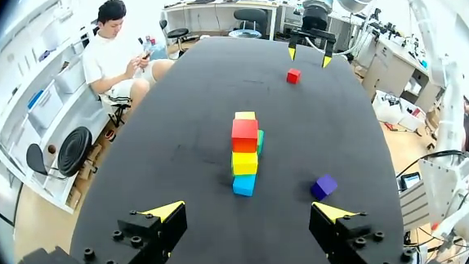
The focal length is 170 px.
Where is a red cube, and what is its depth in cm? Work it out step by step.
Position in the image: (243, 127)
Opposite edges: (244, 119), (244, 152)
Apparent size = 152 - 119 = 33 px
Physical size ≈ 4.0 cm
Depth = focal length × physical size / apparent size = 170 × 4.0 / 33 = 20.6 cm
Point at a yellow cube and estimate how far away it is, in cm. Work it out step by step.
Position in the image: (243, 162)
Opposite edges: (232, 163), (257, 163)
Apparent size = 257 - 232 = 25 px
Physical size ≈ 3.2 cm
Depth = focal length × physical size / apparent size = 170 × 3.2 / 25 = 21.8 cm
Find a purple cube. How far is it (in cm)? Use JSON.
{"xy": [323, 187], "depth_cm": 25.3}
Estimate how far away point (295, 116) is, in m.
0.39
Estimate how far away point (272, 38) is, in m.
2.11
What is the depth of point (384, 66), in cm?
132.9
